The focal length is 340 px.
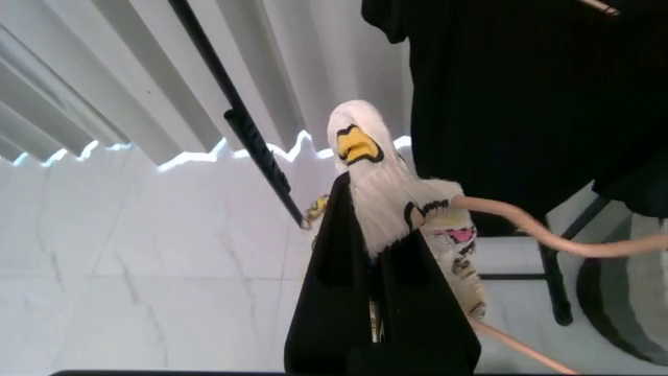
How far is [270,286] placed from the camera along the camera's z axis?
3.802ft

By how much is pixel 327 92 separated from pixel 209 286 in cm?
79.1

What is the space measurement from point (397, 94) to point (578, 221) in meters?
0.61

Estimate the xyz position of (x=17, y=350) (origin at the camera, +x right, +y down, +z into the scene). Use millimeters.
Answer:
(-1094, 551, 1164)

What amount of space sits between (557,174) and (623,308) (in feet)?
1.74

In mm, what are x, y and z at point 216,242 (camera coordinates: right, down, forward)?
(-436, 195, 1275)

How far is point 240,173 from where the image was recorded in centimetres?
140.3

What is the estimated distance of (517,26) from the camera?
0.39 metres

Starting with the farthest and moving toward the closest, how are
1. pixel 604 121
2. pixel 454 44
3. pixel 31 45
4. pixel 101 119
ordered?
pixel 101 119 > pixel 31 45 > pixel 454 44 > pixel 604 121

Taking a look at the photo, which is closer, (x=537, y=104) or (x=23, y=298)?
(x=537, y=104)

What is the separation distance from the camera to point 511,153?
521 millimetres

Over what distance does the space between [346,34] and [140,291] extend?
1116mm

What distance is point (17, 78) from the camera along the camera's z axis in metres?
1.25

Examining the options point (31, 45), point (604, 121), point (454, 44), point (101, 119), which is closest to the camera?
point (604, 121)

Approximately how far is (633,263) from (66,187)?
2.02 metres

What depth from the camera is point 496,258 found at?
1089 millimetres

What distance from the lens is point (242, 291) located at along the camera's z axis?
45.83 inches

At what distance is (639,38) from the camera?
0.30m

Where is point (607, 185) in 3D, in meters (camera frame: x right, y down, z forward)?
(0.347, -0.008, 0.421)

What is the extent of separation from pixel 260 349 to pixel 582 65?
3.499ft

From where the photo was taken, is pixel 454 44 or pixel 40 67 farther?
pixel 40 67

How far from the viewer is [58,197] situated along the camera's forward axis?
58.80 inches
